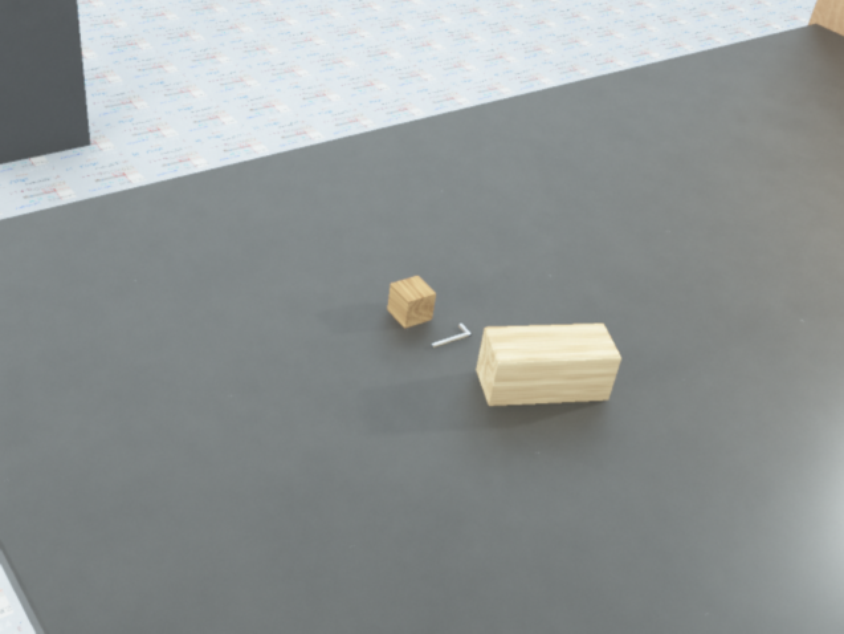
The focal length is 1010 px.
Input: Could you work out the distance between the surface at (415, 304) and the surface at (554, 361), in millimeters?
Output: 126 millimeters.
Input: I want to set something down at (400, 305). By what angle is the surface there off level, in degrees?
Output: 89 degrees.
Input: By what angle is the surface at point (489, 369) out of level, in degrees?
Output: 89 degrees.
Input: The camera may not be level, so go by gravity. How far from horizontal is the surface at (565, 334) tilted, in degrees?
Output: 0 degrees.
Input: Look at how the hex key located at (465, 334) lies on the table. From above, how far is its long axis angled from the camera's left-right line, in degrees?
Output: 33 degrees.
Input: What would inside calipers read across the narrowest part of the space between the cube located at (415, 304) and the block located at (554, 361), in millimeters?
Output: 66 millimeters.
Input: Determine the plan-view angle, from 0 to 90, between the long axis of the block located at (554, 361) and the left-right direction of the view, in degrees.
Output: 11 degrees.
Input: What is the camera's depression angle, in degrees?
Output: 38 degrees.
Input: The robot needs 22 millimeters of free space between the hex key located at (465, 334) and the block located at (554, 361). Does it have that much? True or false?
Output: True.
